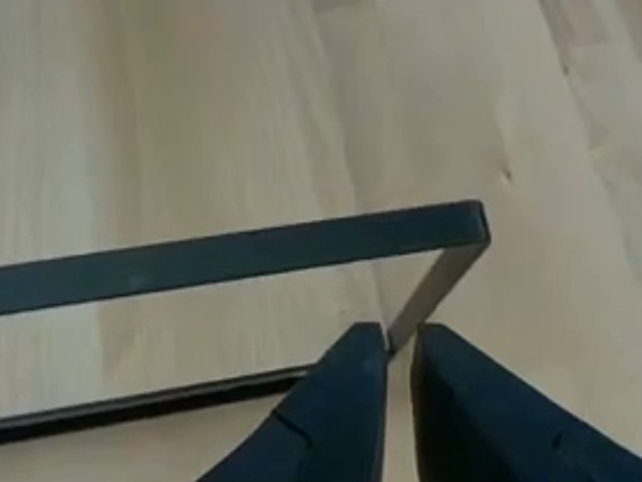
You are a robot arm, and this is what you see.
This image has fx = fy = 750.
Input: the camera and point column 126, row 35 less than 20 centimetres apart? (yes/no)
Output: no
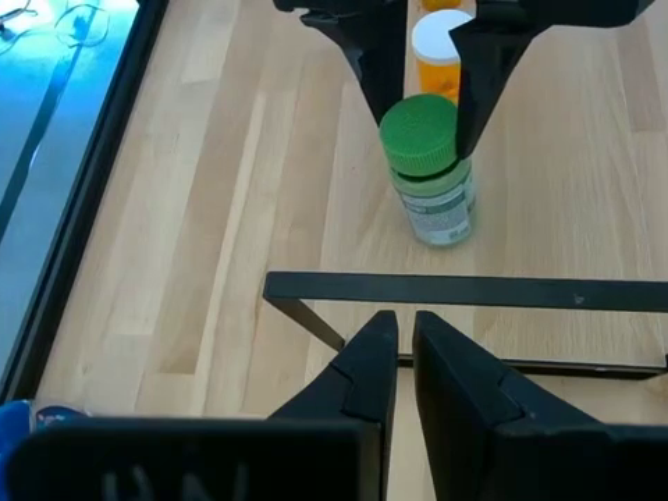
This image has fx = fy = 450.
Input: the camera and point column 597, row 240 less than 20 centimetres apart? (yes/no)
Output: no
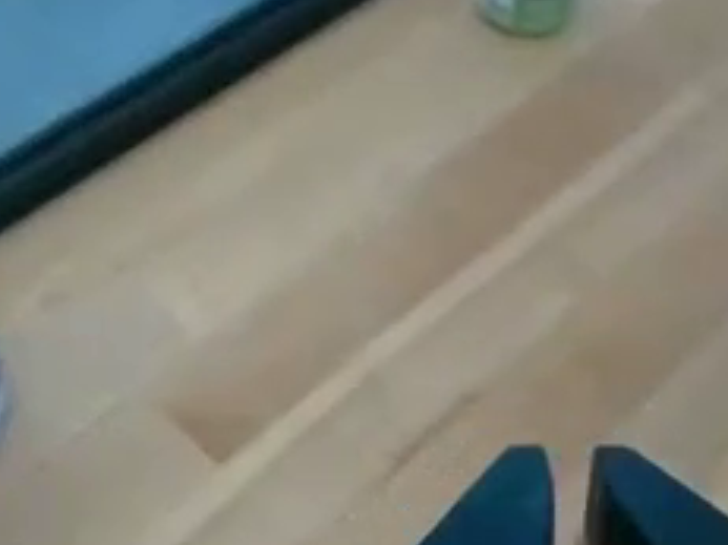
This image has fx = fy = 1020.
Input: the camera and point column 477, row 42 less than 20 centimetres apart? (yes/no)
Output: no
